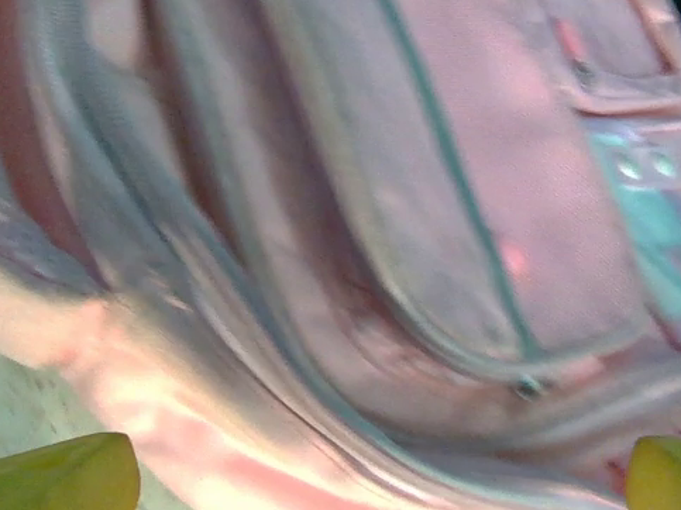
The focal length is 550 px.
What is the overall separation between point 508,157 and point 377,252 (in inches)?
3.46

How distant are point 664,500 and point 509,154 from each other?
6.38 inches

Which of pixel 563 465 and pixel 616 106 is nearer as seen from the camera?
pixel 563 465

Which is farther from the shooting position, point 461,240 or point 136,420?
point 461,240

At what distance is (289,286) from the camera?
0.156 meters

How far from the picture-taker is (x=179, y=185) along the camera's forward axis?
5.93 inches

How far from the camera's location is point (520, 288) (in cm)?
19.4

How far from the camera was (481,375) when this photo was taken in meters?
0.172

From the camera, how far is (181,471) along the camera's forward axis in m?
0.147

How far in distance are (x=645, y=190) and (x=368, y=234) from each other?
17.9 cm

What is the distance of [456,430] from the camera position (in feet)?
0.561

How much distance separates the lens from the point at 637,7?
1.146 feet

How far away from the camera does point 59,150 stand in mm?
140

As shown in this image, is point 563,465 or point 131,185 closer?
point 131,185

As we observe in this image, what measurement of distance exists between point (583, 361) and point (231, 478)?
12.8 cm

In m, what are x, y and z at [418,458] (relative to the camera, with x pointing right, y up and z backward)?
(0.022, -0.056, -0.149)

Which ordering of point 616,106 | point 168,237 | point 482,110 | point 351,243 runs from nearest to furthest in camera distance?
point 168,237, point 351,243, point 482,110, point 616,106

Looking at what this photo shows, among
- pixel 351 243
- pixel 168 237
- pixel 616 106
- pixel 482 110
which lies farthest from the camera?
pixel 616 106

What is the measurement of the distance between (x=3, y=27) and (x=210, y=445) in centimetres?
12.1

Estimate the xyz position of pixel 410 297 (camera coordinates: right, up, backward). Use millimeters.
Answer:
(21, -13, -164)

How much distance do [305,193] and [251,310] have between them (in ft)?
0.141

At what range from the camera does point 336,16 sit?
0.185m

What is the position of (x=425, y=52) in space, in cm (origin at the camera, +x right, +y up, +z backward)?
(3.3, 7.9, -21.3)
